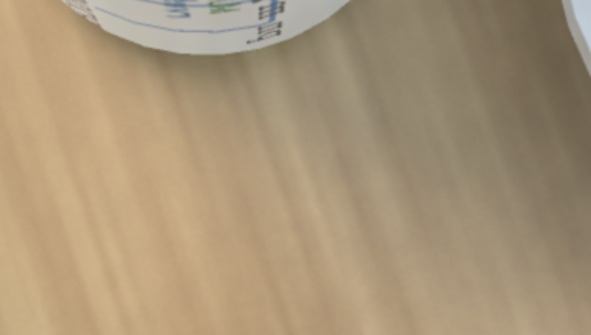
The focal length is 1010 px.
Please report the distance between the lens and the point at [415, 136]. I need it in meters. 0.160 m.
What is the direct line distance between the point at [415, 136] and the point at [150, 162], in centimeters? 4.2 cm.
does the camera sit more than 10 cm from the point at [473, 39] Yes.
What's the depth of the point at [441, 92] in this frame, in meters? 0.161 m.
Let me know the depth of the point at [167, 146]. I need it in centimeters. 15.8 cm.
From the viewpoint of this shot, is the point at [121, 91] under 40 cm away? Yes.
